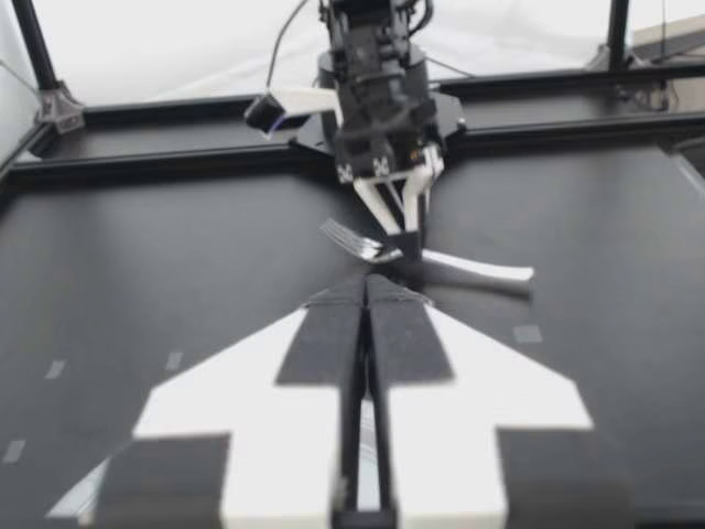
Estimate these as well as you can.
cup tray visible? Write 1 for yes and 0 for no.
0

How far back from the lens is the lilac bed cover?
no lilac bed cover visible

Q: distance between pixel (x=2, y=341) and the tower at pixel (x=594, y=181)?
not in the image

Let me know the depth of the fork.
62.7 centimetres

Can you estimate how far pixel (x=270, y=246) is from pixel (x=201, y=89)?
48.1 centimetres

